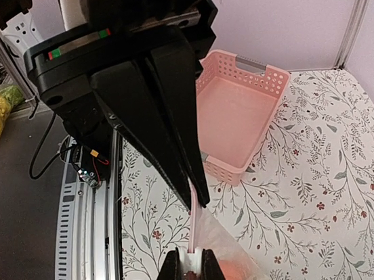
[INFO] range to the zipper at column 193, row 206: 10.6 cm
[INFO] further back: the spot at pixel column 295, row 148 or the spot at pixel column 27, row 55: the spot at pixel column 295, row 148
[INFO] the spot at pixel column 19, row 138 observed depth: 54.8 cm
[INFO] viewer distance to the spot at pixel column 289, row 133: 48.6 cm
[INFO] the spot at pixel column 366, row 210 observed depth: 35.7 cm
[INFO] more distant of the spot at pixel column 344, row 70 / the spot at pixel column 292, row 132: the spot at pixel column 344, row 70
[INFO] estimated 3D distance, the spot at pixel column 295, row 148 to the zipper at column 193, row 206: 42.5 cm
